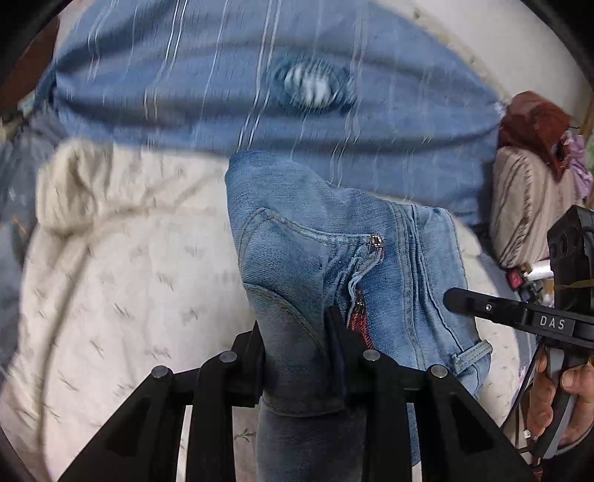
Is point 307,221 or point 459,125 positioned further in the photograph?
point 459,125

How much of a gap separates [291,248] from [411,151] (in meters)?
0.37

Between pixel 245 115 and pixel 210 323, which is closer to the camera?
pixel 210 323

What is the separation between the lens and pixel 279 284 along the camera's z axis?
0.362 feet

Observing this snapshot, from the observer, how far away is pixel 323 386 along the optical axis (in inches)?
3.73

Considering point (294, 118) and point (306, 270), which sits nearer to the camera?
point (306, 270)

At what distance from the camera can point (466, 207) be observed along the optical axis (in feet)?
1.44

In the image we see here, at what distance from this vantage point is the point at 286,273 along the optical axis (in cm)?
11.4

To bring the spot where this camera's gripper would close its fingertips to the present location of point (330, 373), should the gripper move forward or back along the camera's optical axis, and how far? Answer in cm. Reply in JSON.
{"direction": "back", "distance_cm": 3.3}

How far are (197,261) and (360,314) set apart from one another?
0.571 ft

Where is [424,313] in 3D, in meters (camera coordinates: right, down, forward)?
(0.095, 0.044, 0.145)

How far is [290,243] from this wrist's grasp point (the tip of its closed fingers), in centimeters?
4.1

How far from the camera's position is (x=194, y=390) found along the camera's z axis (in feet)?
0.22

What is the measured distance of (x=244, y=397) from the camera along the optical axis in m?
0.07

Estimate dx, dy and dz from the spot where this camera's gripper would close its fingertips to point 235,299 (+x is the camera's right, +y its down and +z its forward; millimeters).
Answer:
(-57, 9, 78)

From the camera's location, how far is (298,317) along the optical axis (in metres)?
0.11

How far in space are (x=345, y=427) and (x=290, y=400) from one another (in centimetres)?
3.2

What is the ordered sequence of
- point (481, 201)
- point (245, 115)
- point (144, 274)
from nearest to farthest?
point (144, 274) < point (245, 115) < point (481, 201)

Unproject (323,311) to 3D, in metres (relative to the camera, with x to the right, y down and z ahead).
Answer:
(0.015, 0.030, 0.117)

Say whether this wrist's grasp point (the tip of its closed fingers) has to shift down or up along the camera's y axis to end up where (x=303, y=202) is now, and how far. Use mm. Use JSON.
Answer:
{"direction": "up", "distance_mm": 68}

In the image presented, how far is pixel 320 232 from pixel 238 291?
114 millimetres

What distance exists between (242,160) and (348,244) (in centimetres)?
9.7

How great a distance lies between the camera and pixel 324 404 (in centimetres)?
9.1

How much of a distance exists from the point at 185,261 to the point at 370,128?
335 mm

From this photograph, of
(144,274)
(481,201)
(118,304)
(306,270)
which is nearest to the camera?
(306,270)

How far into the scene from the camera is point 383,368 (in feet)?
0.23

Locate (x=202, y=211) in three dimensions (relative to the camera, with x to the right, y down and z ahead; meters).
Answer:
(-0.119, -0.054, 0.271)
